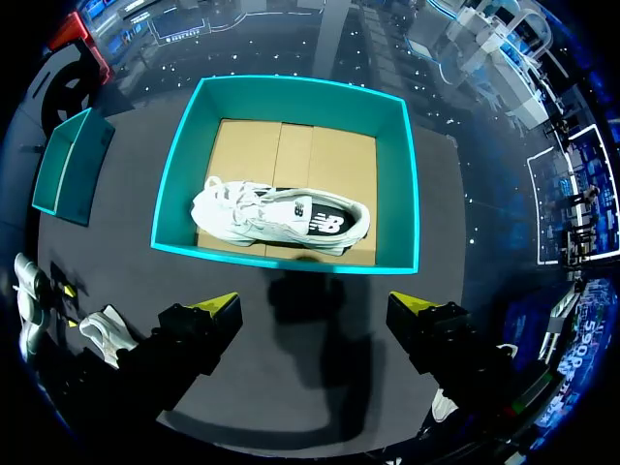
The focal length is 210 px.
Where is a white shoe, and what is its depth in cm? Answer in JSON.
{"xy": [276, 218], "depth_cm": 27.9}
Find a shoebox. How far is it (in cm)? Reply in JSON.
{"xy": [392, 184], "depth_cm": 34.0}
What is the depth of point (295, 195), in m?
0.287
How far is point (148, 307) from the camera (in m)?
0.315
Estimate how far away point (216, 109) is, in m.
0.350
